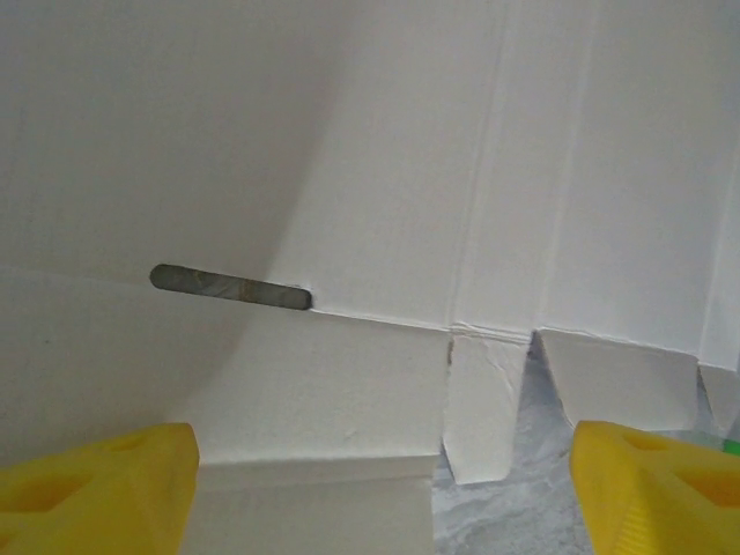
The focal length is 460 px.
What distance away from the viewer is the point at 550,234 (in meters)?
0.172

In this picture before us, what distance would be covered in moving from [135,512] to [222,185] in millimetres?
69

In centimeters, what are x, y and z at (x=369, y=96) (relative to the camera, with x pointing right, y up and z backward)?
(-0.2, 5.1, -12.6)

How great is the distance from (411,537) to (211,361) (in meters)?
0.090

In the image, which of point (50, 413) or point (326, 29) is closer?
point (50, 413)

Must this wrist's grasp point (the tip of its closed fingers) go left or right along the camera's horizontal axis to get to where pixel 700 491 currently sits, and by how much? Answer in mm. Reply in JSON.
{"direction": "right", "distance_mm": 49}

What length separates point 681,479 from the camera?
67 millimetres

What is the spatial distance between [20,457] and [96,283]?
37 millimetres

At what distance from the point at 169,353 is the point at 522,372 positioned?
0.122 meters

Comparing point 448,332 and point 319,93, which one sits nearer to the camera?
point 319,93

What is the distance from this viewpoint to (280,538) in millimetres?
122

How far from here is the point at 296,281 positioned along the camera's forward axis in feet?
0.390

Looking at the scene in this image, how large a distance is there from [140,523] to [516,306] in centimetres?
13.1

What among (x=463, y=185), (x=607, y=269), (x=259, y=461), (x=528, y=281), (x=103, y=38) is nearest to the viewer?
(x=103, y=38)

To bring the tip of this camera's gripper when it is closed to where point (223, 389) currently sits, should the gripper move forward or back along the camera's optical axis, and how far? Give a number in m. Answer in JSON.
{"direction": "forward", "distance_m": 0.018}

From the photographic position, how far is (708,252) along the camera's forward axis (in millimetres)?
242

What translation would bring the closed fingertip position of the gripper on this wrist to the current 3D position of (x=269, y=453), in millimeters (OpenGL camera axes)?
(-29, -11, -26)

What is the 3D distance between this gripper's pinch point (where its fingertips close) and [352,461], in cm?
4.4

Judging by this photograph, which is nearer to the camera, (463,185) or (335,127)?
(335,127)

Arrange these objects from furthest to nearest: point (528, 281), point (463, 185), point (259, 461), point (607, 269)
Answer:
point (607, 269) → point (528, 281) → point (463, 185) → point (259, 461)

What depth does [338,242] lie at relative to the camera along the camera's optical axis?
124mm

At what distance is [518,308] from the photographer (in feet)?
0.542

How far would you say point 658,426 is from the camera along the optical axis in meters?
0.226

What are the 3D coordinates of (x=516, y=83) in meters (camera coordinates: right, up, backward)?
(0.049, 0.067, -0.156)

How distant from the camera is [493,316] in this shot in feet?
0.520

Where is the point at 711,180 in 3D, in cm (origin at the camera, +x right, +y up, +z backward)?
(17.8, 5.2, -23.8)

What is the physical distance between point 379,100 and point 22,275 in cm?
9.5
